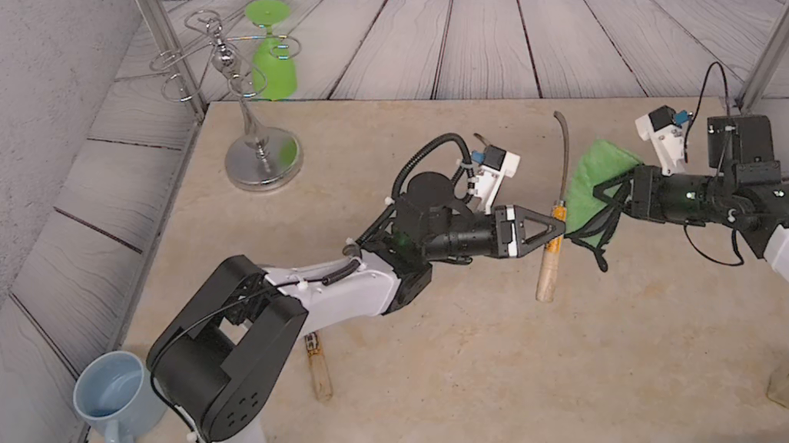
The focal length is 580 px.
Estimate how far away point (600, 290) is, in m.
0.963
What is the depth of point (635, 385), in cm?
85.8
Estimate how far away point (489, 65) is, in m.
1.206
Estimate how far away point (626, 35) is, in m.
1.152
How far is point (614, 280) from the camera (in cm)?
96.8
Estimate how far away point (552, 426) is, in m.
0.829
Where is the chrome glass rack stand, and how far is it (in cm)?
(267, 160), 113.5 cm
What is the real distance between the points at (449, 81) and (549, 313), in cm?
52.9
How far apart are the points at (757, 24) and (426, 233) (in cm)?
84.5
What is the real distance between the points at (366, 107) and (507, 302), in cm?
52.6
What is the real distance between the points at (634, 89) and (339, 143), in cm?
64.4
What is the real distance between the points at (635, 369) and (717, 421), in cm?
12.5
